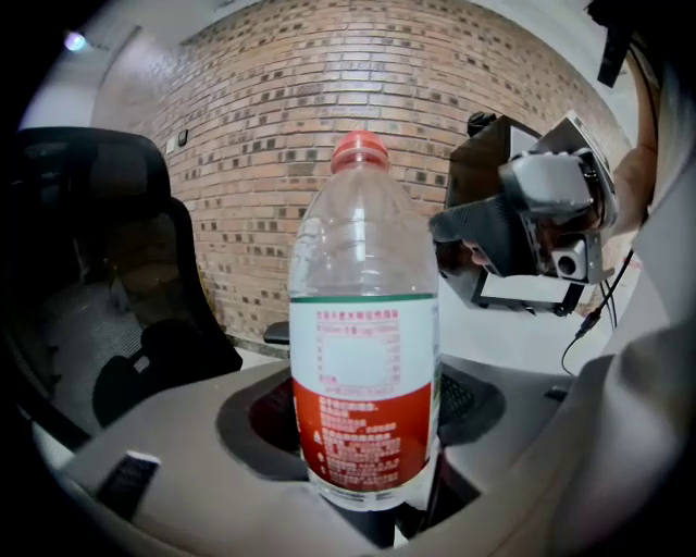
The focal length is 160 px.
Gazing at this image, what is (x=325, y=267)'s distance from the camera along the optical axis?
3.02 inches

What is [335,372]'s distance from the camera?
0.208 feet

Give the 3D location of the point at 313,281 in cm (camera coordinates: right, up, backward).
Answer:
(-2.2, -0.4, -7.8)

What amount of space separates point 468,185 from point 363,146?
0.482m

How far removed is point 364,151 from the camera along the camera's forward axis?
9.7cm

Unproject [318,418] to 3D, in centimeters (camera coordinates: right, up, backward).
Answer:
(-2.0, -7.1, -6.3)

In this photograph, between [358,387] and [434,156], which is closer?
[358,387]

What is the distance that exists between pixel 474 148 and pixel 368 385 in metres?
0.599

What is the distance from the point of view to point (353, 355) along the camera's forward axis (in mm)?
63

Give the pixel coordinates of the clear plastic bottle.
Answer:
(364, 358)

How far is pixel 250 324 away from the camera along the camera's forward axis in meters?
0.883

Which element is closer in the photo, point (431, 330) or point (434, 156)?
point (431, 330)

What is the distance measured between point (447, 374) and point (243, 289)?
99.8 cm

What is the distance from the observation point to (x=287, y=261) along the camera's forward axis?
722 millimetres

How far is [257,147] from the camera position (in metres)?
0.533

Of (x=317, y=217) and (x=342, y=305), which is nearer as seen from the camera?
(x=342, y=305)

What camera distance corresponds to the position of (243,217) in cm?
64.9

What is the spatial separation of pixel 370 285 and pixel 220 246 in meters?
0.984
